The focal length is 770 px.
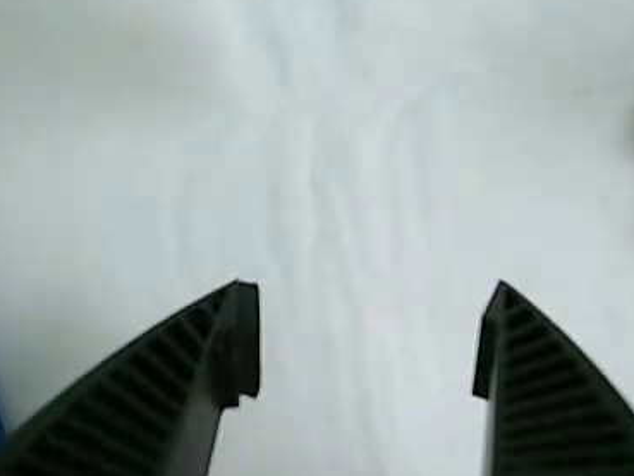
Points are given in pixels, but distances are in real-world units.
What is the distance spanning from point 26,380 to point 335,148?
11.3 centimetres

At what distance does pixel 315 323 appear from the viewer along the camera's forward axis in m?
0.217

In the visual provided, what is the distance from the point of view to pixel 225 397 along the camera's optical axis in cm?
12.3

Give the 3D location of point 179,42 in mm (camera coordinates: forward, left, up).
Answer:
(183, 33, 47)

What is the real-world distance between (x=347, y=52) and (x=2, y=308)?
118mm

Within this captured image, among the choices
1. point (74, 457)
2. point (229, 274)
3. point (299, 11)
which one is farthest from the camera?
point (229, 274)

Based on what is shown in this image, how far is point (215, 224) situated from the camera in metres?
0.204

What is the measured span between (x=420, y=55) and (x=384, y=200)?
0.038 m

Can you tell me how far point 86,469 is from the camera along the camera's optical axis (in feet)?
0.295

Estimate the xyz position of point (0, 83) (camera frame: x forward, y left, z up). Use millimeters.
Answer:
(188, 78, 38)

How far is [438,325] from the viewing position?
21.7 centimetres

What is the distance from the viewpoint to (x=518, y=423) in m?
0.097

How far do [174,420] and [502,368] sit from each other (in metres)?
0.045

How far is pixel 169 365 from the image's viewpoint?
112 mm

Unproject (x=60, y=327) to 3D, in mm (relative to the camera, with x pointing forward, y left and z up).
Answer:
(217, 72, -25)

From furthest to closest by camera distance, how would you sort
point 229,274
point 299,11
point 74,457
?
point 229,274, point 299,11, point 74,457

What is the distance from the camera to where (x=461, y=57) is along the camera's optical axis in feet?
0.607

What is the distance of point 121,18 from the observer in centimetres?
18.1

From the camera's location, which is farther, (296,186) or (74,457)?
(296,186)

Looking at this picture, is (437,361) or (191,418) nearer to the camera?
(191,418)

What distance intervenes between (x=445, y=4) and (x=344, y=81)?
3.0 centimetres

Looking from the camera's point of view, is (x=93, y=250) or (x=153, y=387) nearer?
(x=153, y=387)

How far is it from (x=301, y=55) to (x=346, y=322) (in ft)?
0.246
